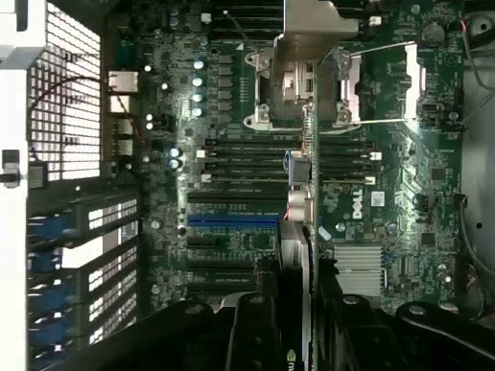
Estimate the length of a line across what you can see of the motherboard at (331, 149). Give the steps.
Actual size ≈ 29.9 cm
Edge pixels: (116, 151), (460, 149)
Apparent size = √((460 - 116)² + (151 - 149)²) = 344 px
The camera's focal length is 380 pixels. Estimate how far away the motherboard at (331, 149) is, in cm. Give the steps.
Distance from the camera = focal length × actual size / apparent size = 380 × 29.9 / 344 = 33.0 cm
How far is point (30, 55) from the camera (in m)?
0.20
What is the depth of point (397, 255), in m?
0.34
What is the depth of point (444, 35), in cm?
32.9
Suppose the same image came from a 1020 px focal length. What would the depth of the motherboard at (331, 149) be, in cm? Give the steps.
Distance from the camera = focal length × actual size / apparent size = 1020 × 29.9 / 344 = 88.7 cm
